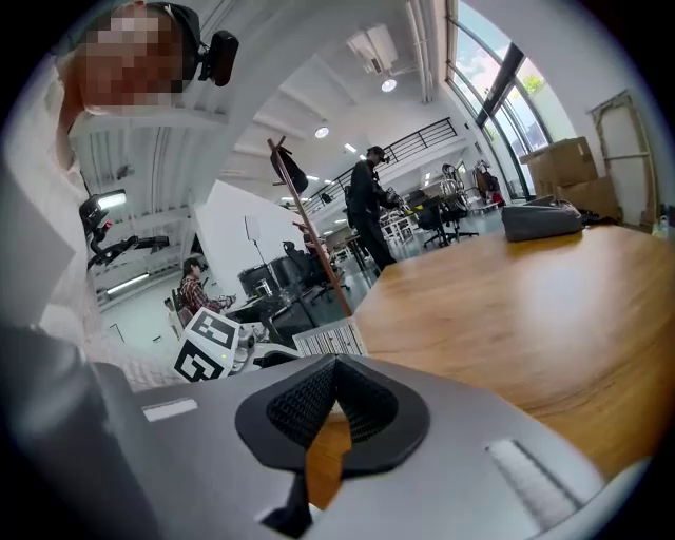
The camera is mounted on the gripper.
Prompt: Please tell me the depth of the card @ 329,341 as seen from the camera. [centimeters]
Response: 20.1 centimeters

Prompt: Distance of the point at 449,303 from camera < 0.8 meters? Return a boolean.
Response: true

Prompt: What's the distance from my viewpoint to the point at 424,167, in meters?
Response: 5.059 meters

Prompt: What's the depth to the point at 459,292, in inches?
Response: 14.0 inches

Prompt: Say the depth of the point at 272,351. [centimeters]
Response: 21.4 centimeters

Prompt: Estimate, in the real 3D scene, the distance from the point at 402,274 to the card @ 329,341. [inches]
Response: 23.1 inches

